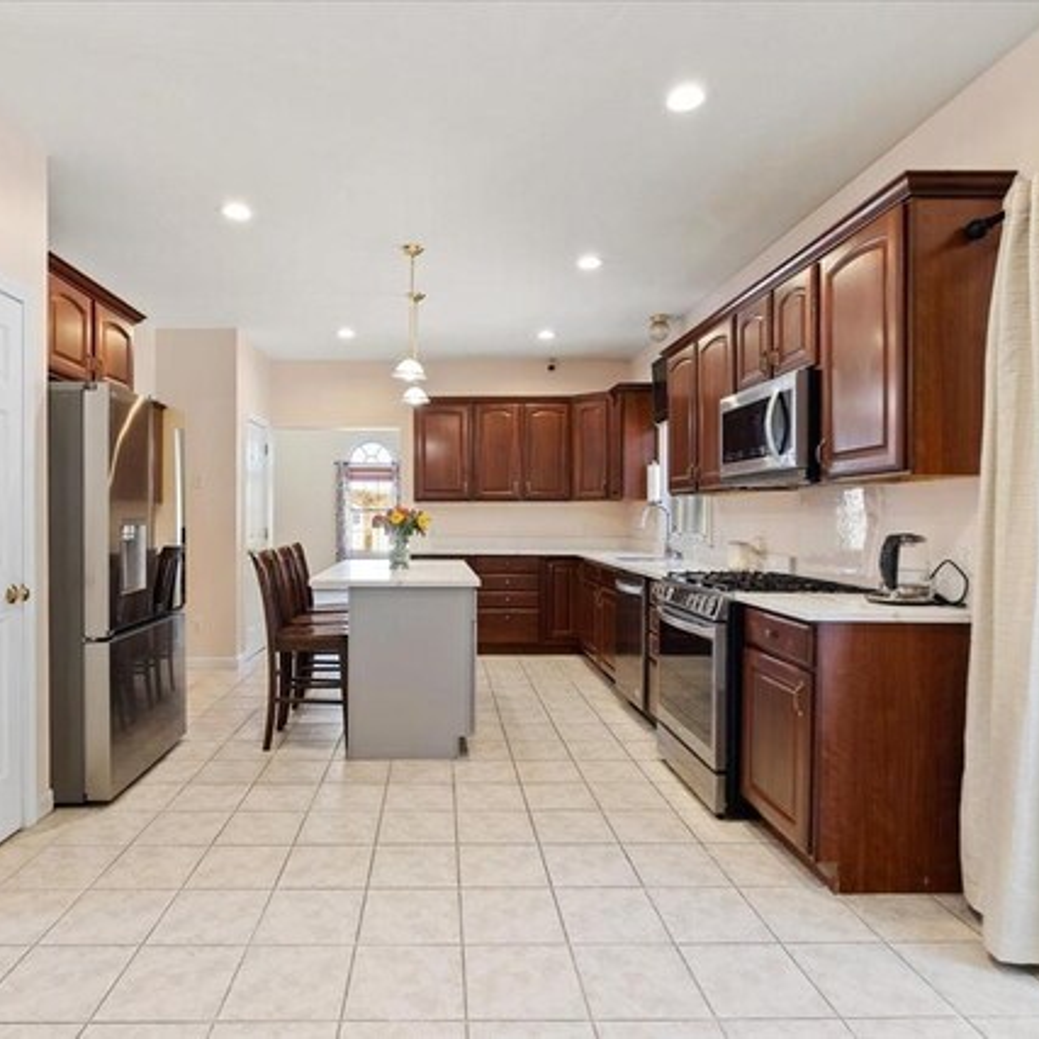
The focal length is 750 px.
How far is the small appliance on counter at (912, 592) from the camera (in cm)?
269.1
